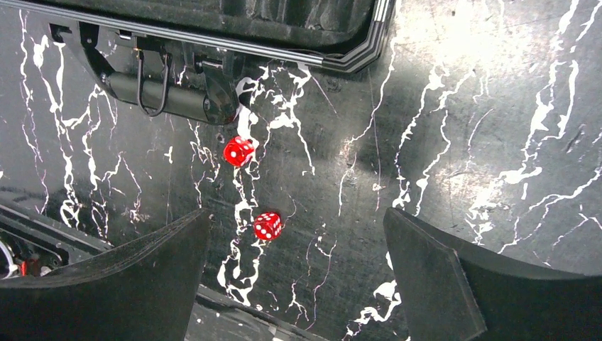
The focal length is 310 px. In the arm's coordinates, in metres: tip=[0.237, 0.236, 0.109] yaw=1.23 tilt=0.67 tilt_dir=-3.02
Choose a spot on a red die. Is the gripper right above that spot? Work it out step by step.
Red die: pixel (268, 226)
Where the gripper would land: (330, 163)
Gap right in the picture ≈ -0.046 m
Gap up in the picture ≈ -0.051 m
Picture right, in the arm's axes = (cos(yaw), sin(yaw)) = (cos(1.23), sin(1.23)) = (0.334, 0.942)
Picture up, in the arm's axes = (-sin(yaw), cos(yaw)) = (-0.942, 0.334)
Move = gap right · picture right + gap up · picture up = -0.046 · (0.334, 0.942) + (-0.051) · (-0.942, 0.334) = (0.033, -0.060) m
New position = tip + move = (0.237, 0.236) + (0.033, -0.060) = (0.270, 0.176) m
Distance to move = √(0.033² + (-0.060)²) = 0.068 m
Lined up (within 0.02 m)? 0.068 ≥ 0.02, so no
